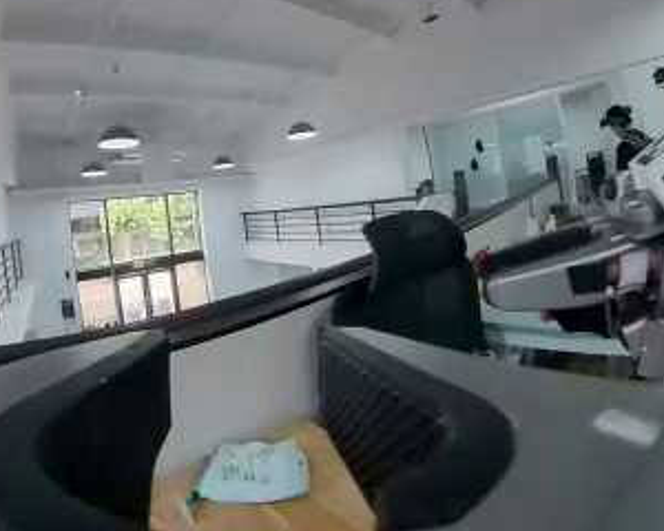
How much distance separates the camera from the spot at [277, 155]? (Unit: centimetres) About 695cm
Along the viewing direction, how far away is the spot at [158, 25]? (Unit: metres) About 3.24m
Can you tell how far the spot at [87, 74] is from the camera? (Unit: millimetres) About 3668mm
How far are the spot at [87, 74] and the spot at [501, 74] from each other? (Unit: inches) About 255in
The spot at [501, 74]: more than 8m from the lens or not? No
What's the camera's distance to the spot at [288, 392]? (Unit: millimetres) About 762mm
